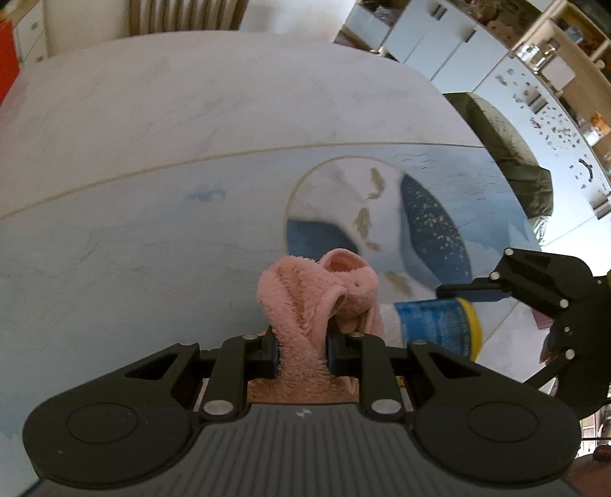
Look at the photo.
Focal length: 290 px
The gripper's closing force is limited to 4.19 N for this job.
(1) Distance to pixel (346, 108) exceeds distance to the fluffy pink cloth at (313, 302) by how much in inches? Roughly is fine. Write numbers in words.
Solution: Ten inches
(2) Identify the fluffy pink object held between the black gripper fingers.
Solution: It is a soft pink cloth, similar to a small towel.
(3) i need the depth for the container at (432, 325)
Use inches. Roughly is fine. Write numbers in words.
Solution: Six inches
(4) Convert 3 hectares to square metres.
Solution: 30,000 square metres
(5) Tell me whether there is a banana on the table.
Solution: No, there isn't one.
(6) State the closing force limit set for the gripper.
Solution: The closing force limit is 4.19 N.
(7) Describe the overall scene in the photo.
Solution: A black gripper holds something pink and fluffy above a smooth table with a pale marble-like and blue-grey pattern. A blue and yellow cylindrical object lies on the table near another black device at the right. White cabinets and cluttered shelves are visible in the background.
